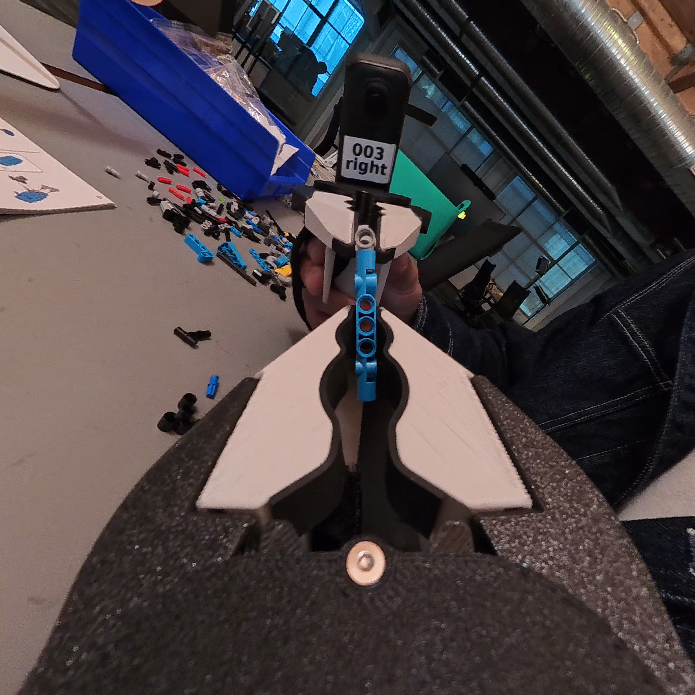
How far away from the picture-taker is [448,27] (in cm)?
464.3

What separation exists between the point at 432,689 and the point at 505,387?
41.8cm

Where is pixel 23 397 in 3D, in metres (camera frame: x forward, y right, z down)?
(0.159, -0.139, 0.022)

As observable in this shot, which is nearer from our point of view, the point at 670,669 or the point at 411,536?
the point at 670,669

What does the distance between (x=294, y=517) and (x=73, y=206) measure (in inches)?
11.81

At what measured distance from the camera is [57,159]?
292 mm

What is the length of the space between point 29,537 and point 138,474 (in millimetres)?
40

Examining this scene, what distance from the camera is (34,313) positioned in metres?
0.188

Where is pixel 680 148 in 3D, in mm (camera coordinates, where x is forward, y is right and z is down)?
(2704, 2870, -1701)

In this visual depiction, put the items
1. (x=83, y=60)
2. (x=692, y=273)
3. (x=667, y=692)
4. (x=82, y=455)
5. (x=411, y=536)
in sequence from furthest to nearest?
(x=83, y=60) > (x=692, y=273) > (x=411, y=536) > (x=82, y=455) > (x=667, y=692)

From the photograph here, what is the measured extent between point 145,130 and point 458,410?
21.68 inches

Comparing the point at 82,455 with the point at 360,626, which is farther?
the point at 82,455

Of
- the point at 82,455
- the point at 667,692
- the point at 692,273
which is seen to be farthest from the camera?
the point at 692,273

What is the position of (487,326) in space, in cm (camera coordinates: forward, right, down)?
(396.0, 169.4, -24.5)

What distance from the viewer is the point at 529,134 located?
4.544 m

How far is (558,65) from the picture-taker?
141.81 inches

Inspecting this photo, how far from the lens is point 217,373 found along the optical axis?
0.241 metres

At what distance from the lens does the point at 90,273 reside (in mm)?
231

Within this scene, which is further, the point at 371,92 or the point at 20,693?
the point at 371,92

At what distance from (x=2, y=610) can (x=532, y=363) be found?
17.41 inches

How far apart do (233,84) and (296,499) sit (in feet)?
2.136

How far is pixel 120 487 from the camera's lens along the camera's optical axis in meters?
0.158

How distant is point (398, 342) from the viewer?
108 mm
